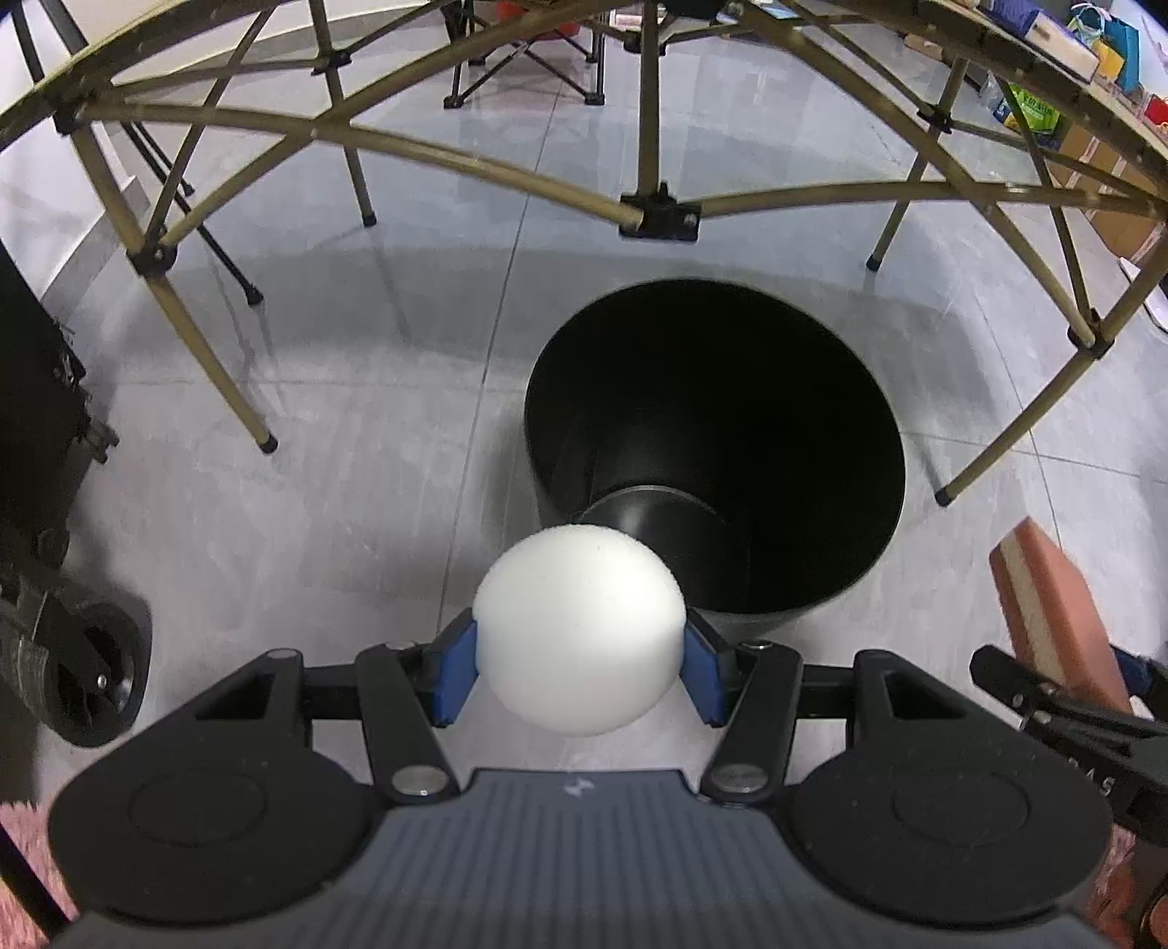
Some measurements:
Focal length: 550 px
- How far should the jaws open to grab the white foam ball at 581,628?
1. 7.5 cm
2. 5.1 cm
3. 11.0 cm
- 2
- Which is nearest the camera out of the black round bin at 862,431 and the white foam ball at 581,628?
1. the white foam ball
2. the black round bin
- 1
